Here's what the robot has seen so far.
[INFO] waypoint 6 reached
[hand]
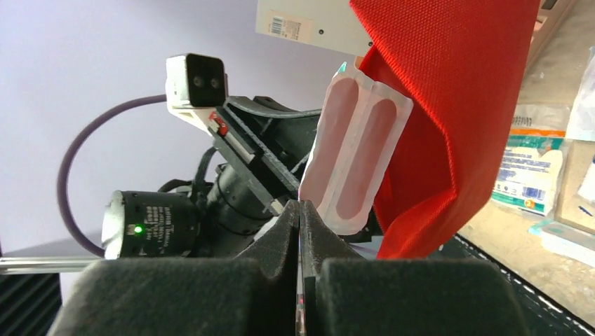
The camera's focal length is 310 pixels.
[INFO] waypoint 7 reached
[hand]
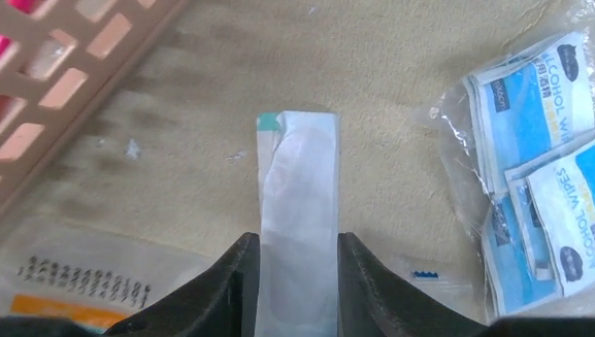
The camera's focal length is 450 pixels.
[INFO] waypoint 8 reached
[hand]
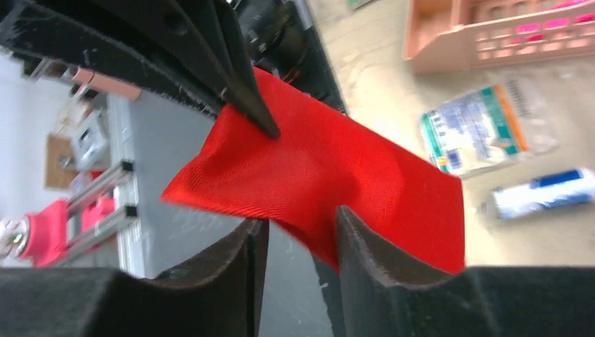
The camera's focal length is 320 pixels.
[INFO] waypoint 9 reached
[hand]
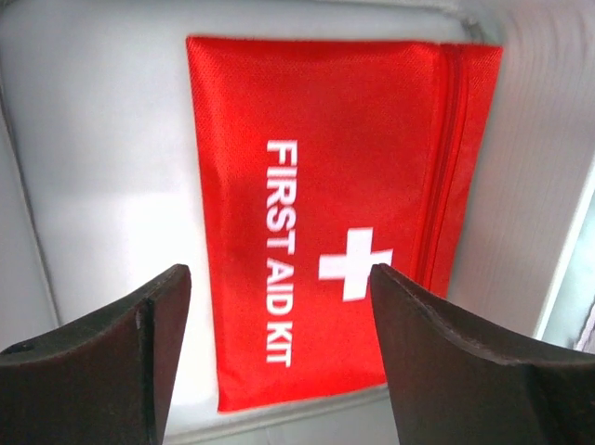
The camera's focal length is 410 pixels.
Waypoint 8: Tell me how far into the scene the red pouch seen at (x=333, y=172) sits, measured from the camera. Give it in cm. 17.6cm.
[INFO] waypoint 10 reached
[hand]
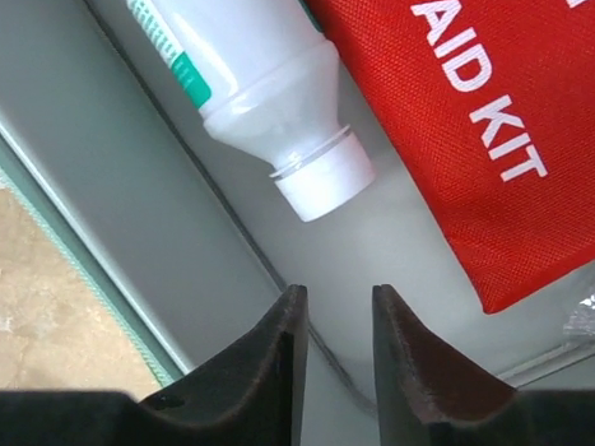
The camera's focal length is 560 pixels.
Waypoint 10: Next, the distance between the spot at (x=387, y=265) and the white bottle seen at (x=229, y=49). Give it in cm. 9.7cm.
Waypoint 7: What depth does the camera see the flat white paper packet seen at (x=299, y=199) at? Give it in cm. 16.0cm.
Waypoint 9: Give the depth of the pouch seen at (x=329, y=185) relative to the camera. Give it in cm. 17.5cm.
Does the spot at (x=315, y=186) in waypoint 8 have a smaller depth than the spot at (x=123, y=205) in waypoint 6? Yes.
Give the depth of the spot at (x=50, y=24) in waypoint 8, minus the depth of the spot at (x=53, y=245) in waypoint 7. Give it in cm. -4.4cm.
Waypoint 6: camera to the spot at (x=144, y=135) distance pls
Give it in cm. 74.9cm.
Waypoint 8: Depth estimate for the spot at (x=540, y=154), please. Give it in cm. 32.2cm.
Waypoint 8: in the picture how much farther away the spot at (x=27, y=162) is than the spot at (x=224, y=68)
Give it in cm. 195.6cm.
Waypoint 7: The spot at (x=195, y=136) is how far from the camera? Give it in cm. 16.3cm.
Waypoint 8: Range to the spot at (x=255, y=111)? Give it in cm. 17.1cm.
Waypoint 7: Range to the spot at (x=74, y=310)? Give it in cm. 15.7cm.
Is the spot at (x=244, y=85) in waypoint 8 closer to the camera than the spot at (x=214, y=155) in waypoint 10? Yes.
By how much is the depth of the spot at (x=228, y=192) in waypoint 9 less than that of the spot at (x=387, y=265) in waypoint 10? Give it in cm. 3.4cm.
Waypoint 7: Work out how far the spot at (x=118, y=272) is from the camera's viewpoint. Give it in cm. 15.9cm.
